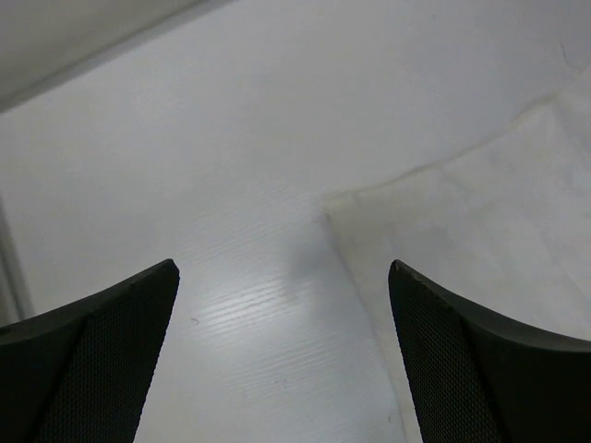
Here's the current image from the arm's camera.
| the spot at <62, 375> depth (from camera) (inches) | 3 |
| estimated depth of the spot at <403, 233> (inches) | 13 |
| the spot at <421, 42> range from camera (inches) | 13 |
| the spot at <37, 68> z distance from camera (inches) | 15 |
